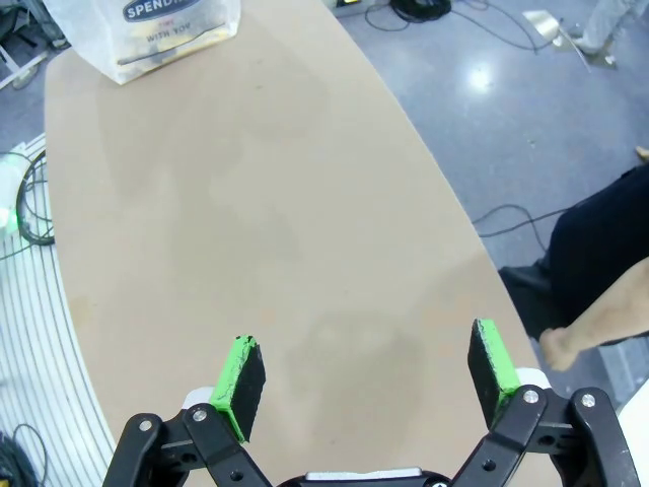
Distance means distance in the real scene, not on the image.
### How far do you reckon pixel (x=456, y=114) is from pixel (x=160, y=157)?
~137.9 cm

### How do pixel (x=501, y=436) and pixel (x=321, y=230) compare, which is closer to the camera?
pixel (x=501, y=436)

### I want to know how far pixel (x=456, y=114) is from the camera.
~150.4 cm

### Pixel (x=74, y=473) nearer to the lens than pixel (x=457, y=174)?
yes

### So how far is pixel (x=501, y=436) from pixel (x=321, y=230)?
~43.7 cm

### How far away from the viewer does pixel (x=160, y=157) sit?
~52.2 cm

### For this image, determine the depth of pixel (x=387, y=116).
~56.3 cm

